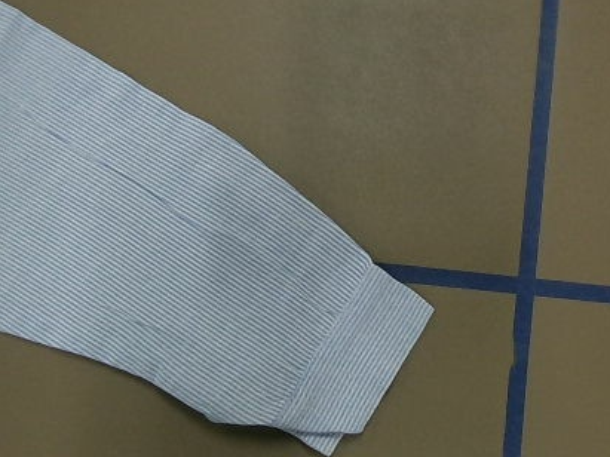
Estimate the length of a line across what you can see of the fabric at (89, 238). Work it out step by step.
Physical size: about 15.6 cm
Edge pixels: (37, 340), (162, 99)
Size in pixels = sqrt((162 - 37)^2 + (340 - 99)^2) = 271 px
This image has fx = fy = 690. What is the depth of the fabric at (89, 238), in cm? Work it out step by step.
Distance from the camera = focal length * physical size / size in pixels = 690 * 15.6 / 271 = 39.7 cm
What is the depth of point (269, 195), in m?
0.391
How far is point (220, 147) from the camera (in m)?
0.395
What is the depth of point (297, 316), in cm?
38.4
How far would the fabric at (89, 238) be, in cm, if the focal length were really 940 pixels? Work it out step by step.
Distance from the camera = focal length * physical size / size in pixels = 940 * 15.6 / 271 = 54.1 cm
